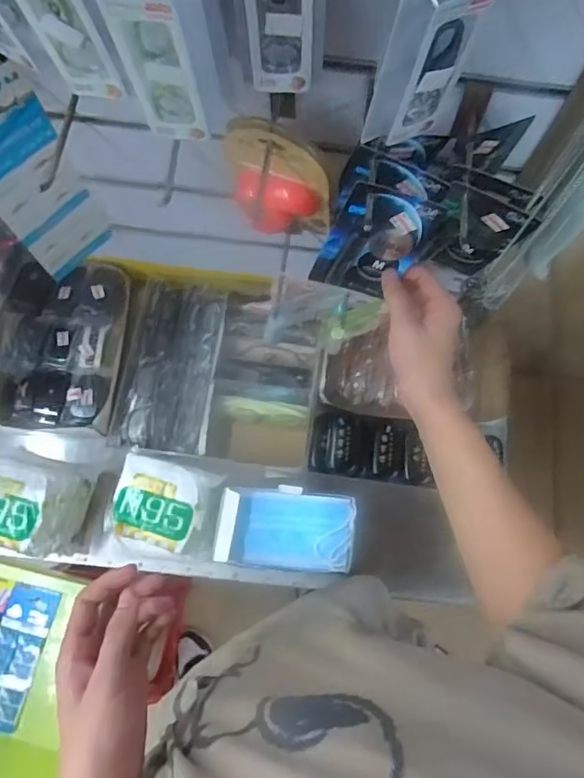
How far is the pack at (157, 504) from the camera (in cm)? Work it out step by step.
Endpoints: (109, 505), (219, 505)
Physical size ~ 15.5 cm
Size in the image = 219 - 109 = 110 px
Focal length ~ 530 px
Distance from the camera = focal length * physical size / size in the image = 530 * 15.5 / 110 = 74.7 cm
